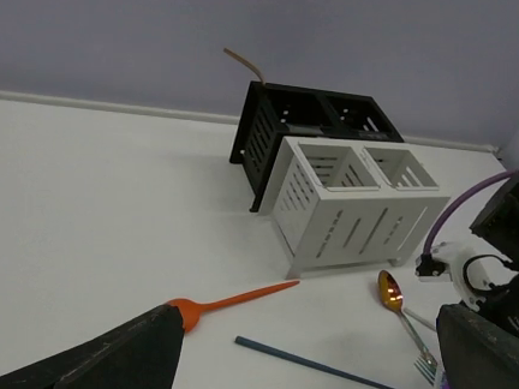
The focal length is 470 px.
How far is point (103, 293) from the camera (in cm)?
46.4
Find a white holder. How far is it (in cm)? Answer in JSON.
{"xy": [346, 201], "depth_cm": 49.4}
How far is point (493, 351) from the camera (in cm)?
10.5
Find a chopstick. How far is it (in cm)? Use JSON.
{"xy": [243, 341], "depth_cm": 47.9}
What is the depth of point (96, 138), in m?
0.610
